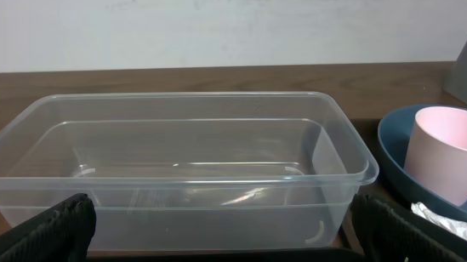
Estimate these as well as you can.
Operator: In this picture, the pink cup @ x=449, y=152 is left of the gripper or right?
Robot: Right.
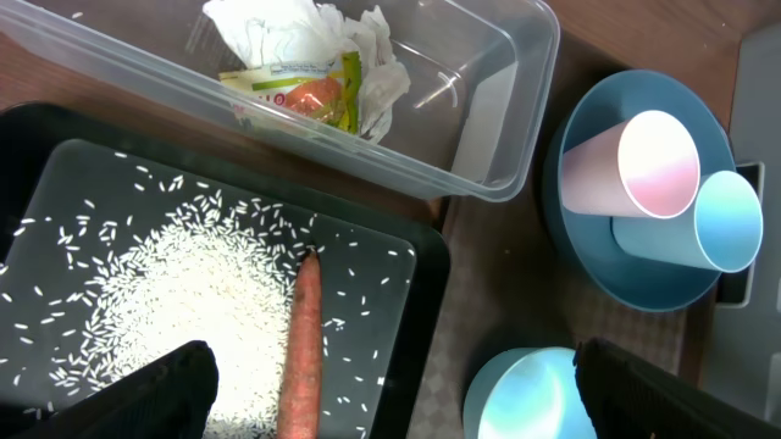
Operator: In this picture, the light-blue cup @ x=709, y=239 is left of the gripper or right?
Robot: Right.
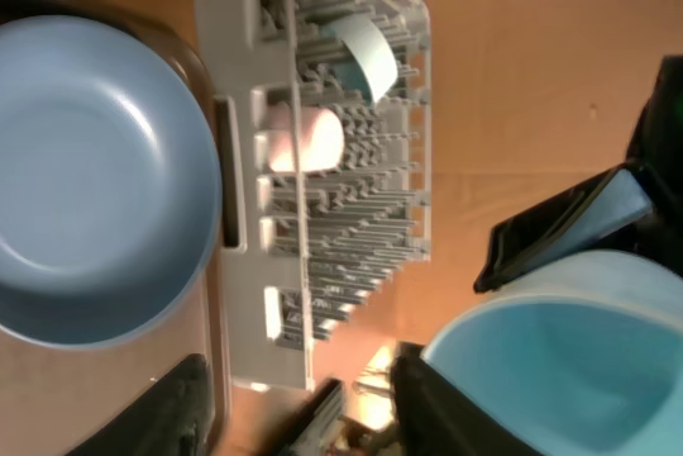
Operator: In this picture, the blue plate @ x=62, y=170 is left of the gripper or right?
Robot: Left.
